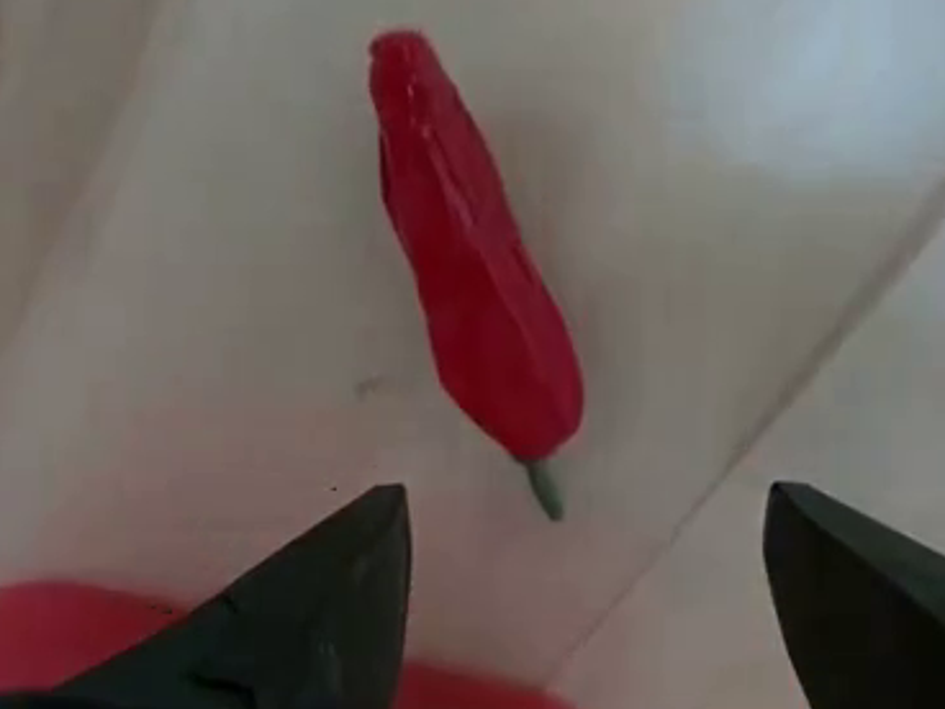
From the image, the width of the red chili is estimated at 16 mm.
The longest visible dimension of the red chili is 72 mm.
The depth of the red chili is 102 mm.
